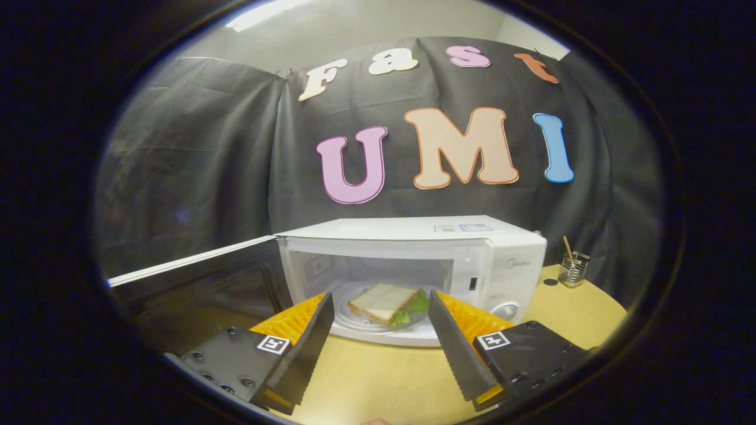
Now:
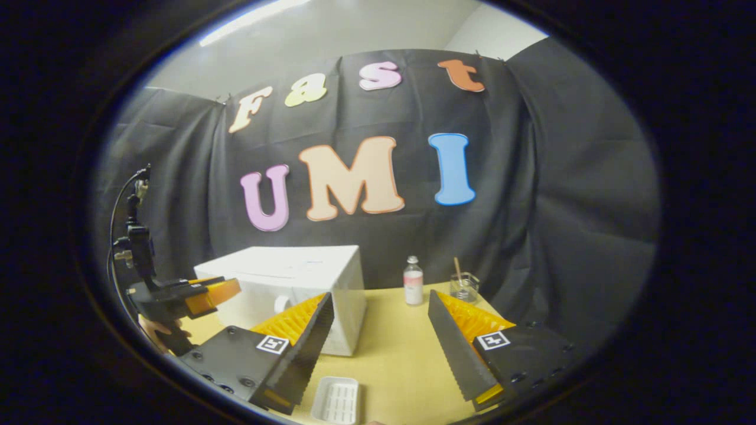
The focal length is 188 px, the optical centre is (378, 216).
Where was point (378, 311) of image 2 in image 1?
hidden
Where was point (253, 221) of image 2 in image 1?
[331, 192]
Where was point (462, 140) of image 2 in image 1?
[558, 123]
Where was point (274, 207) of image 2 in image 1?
[364, 174]
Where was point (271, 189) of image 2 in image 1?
[362, 153]
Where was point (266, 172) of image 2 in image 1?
[356, 135]
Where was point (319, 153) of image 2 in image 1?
[428, 115]
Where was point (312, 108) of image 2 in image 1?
[404, 76]
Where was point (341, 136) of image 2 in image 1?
[447, 102]
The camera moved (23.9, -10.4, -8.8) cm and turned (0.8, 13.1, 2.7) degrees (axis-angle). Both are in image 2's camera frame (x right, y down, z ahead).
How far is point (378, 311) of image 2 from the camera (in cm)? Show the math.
Same point in image 1: hidden, so can't triangulate
Depth ≈ 53.0 cm
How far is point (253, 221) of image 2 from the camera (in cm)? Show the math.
Same point in image 1: (331, 192)
Lens distortion: too large to triangulate
Depth ≈ 69.7 cm
